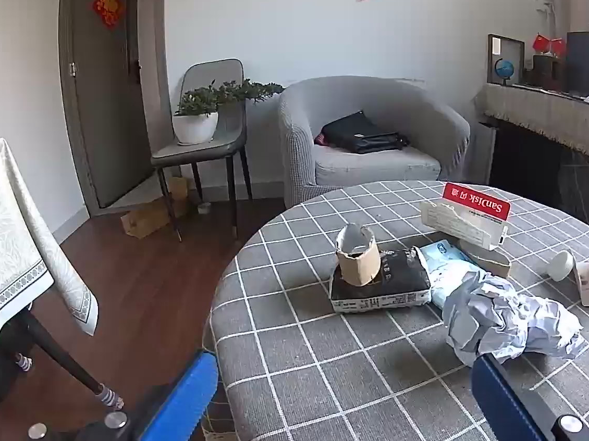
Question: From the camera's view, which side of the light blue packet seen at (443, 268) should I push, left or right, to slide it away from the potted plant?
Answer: left

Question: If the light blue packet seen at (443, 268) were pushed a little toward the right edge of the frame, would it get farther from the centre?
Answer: yes

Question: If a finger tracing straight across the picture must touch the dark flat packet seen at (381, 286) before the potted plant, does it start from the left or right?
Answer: right

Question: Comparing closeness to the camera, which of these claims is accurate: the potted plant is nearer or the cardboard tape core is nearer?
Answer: the cardboard tape core is nearer

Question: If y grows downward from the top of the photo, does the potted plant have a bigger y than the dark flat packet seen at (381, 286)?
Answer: no

